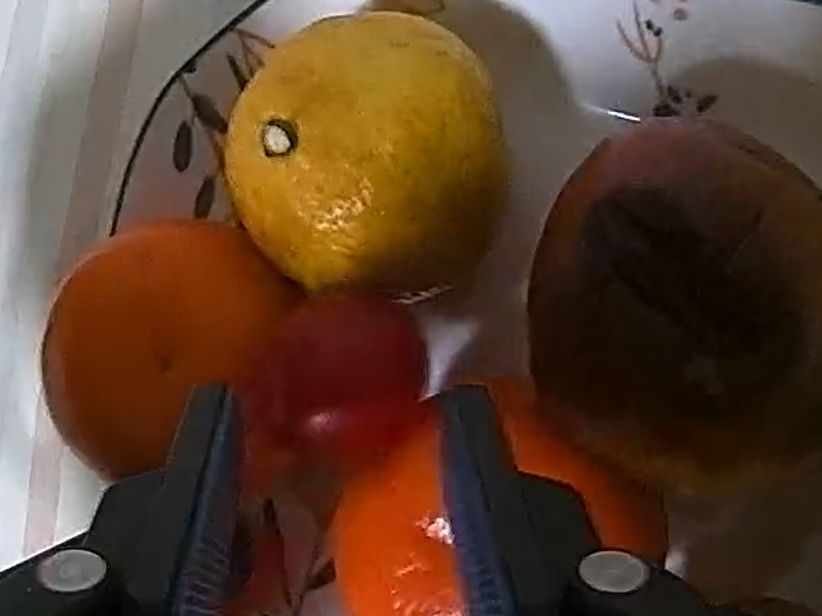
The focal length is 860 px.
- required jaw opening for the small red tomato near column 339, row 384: 3 cm
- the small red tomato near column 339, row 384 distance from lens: 14 cm
